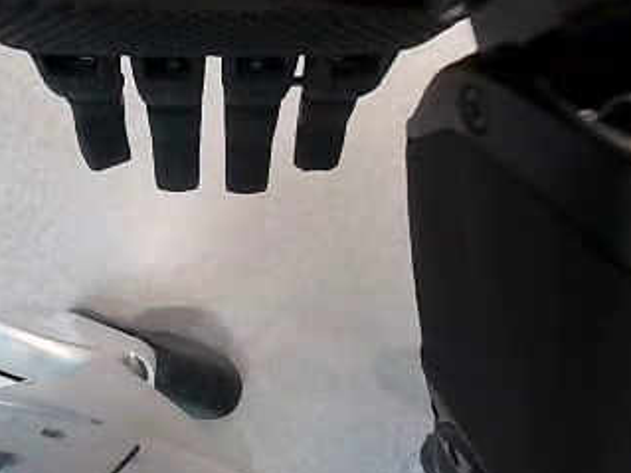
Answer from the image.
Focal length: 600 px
Q1. ok so the point at 465,388 and the point at 165,266, which one is further away from the camera in this shot
(1) the point at 165,266 (2) the point at 465,388
A1. (1) the point at 165,266

Q2. How much distance separates the camera from the point at 28,214?
(1) 52.2 cm (2) 26.5 cm (3) 202.5 cm (4) 102.8 cm
A2. (1) 52.2 cm

Q3. Can you measure the point at 309,426 to the point at 64,266?
(1) 46.5 cm (2) 27.0 cm
A3. (2) 27.0 cm

Q4. Seen from the camera, which is farther off, the point at 270,30 or the point at 64,266?
(1) the point at 270,30 (2) the point at 64,266
A4. (2) the point at 64,266

Q5. The point at 2,424 is how far from the camera?
(1) 49.8 cm (2) 24.8 cm (3) 12.3 cm (4) 100.2 cm
A5. (3) 12.3 cm

Q6. Along the viewing direction, how far away is the point at 309,426?
(1) 55.0 cm (2) 26.8 cm
A6. (1) 55.0 cm

Q7. what's the real distance the point at 165,266 to the point at 28,214
(1) 13.5 cm (2) 19.9 cm
A7. (1) 13.5 cm

